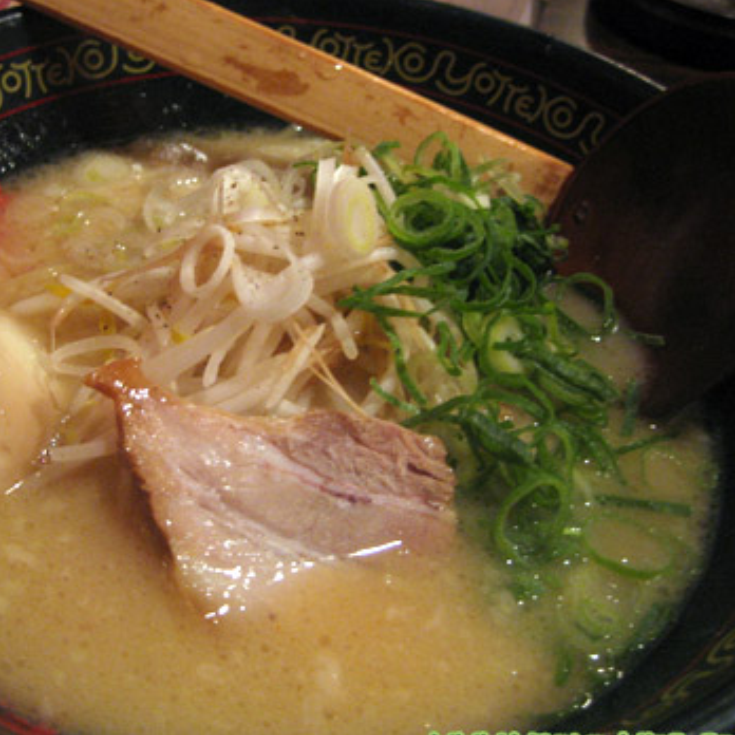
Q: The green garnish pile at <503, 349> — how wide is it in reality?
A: About 4.9 centimetres
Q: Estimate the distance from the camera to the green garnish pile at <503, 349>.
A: About 23.9 centimetres
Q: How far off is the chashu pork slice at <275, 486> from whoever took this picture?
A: About 21.9 centimetres
